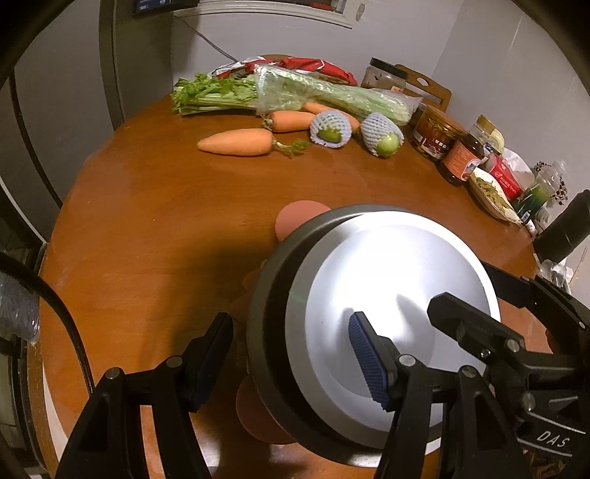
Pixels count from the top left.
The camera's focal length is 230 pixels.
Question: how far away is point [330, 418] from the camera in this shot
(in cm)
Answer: 6.4 centimetres

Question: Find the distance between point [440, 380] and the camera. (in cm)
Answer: 6.2 centimetres

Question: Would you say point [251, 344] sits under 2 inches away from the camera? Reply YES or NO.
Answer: NO

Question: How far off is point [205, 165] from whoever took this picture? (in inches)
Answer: 8.9 inches

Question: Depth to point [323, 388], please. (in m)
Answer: 0.071 metres

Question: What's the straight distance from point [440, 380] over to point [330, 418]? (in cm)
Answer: 4.3 centimetres

